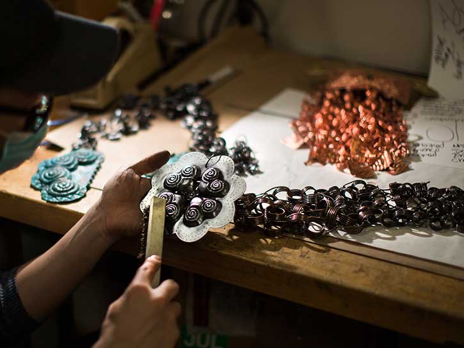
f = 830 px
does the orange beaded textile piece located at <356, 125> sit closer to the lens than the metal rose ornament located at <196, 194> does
Nope
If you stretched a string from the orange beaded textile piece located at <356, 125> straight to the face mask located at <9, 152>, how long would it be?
65 cm
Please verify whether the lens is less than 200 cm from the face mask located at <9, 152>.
Yep
